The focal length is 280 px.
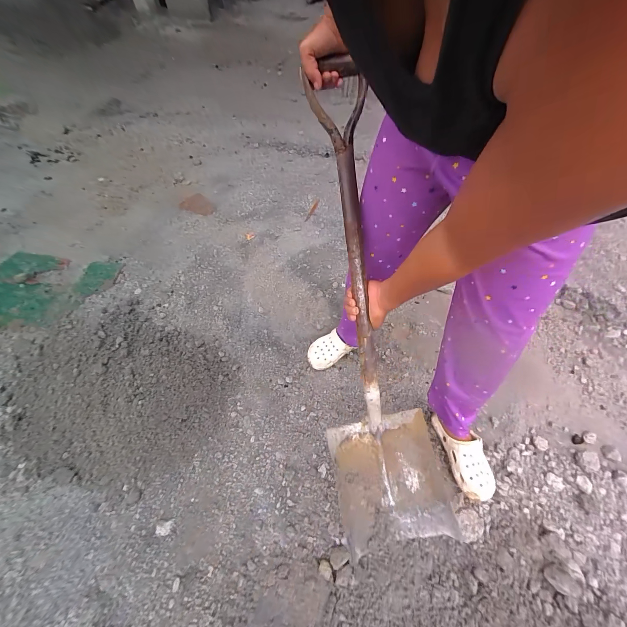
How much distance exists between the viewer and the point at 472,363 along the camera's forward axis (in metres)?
0.605

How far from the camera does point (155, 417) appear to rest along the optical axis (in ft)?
2.622

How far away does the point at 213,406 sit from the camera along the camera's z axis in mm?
888

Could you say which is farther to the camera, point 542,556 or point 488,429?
point 488,429

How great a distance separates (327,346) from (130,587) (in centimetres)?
78.9

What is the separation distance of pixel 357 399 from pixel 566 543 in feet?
2.071

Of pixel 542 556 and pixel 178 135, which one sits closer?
pixel 542 556

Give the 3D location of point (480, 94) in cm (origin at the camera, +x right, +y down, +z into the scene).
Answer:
(9.2, -12.0, 15.2)

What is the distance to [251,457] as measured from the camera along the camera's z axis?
2.649 ft

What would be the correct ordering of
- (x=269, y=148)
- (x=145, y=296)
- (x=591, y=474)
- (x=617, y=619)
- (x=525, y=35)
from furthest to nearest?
1. (x=269, y=148)
2. (x=145, y=296)
3. (x=591, y=474)
4. (x=617, y=619)
5. (x=525, y=35)

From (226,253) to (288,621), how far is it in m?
1.228

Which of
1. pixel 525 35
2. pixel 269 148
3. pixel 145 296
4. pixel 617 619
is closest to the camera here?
pixel 525 35

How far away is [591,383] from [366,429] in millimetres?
985

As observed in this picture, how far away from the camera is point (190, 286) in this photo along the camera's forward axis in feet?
3.842

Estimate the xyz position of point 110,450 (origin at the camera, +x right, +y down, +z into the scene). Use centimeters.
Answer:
(-58.8, 39.9, 80.5)

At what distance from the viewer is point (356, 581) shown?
2.153ft

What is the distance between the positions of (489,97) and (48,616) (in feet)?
3.923

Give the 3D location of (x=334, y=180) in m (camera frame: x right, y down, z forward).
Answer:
(0.119, -0.764, 1.587)

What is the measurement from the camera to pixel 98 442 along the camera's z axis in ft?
2.661

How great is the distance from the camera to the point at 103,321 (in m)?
1.063

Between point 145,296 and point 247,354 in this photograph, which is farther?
point 145,296

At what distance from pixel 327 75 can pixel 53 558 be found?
127.3 cm

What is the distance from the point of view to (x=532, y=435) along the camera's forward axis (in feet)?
2.929
